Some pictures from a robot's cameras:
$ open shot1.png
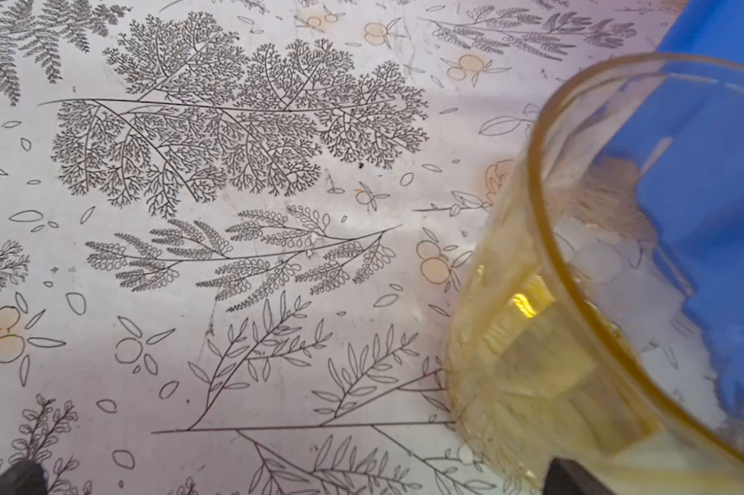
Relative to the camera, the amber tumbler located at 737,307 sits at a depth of 0.160 meters.
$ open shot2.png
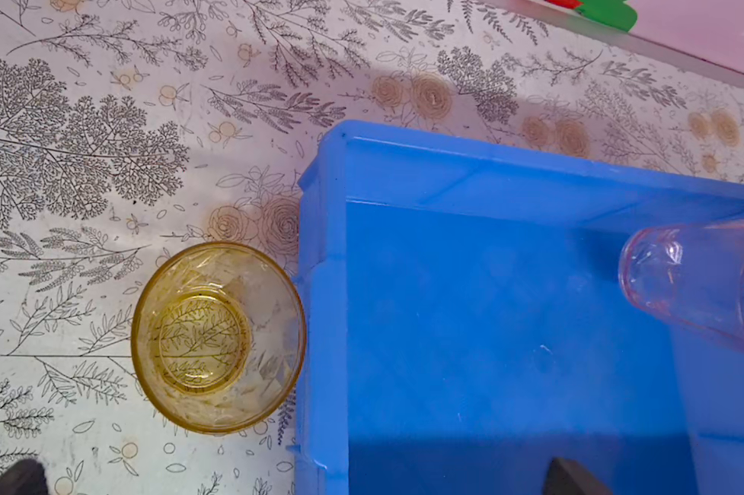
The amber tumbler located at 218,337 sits 0.244 meters from the gripper's fingertips.
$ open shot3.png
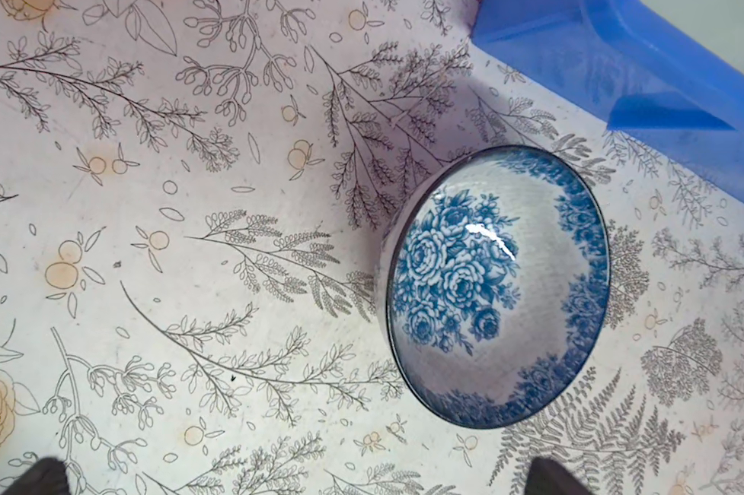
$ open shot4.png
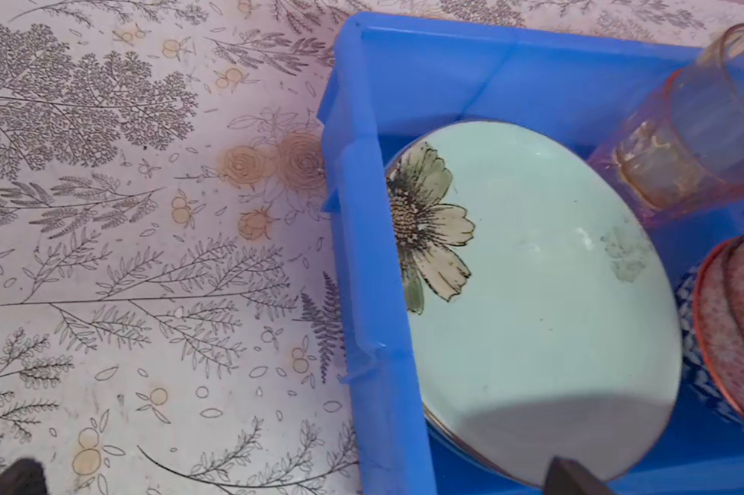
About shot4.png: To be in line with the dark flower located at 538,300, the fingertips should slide 0.147 meters to the right.
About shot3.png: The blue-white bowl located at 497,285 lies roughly 0.205 meters from the fingertips.
